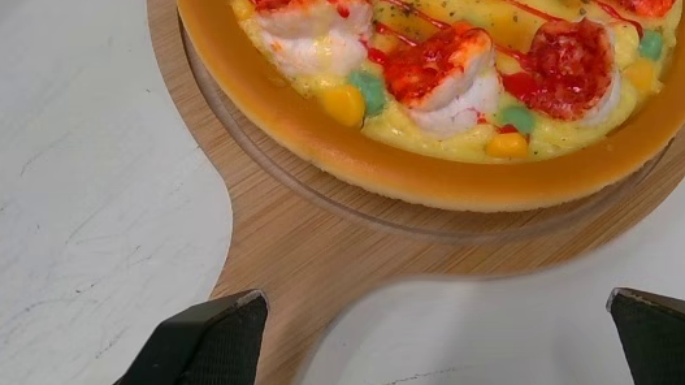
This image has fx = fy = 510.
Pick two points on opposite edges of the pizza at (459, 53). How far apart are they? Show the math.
Real span ≈ 12.0 cm
Edge pixels: (261, 53), (671, 53)
Span in the image = 671 - 261 = 410 px
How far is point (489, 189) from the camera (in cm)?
12.8
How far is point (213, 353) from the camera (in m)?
0.075
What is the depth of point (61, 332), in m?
0.129
